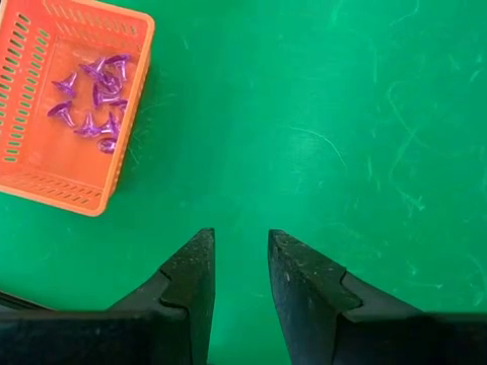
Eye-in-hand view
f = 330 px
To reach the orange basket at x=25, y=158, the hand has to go left.
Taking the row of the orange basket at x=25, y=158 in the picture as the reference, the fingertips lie below it.
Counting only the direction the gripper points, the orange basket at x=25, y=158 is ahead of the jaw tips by 18 centimetres.
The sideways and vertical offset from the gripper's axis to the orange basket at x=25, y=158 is 18 centimetres left and 2 centimetres down.
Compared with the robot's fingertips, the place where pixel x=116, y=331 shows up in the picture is lower.
